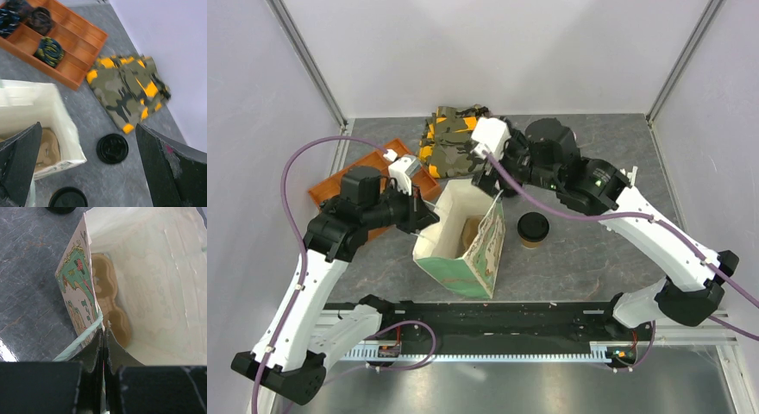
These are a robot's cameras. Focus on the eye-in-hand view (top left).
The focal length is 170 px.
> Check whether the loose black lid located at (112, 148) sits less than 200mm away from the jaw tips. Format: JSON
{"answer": false}
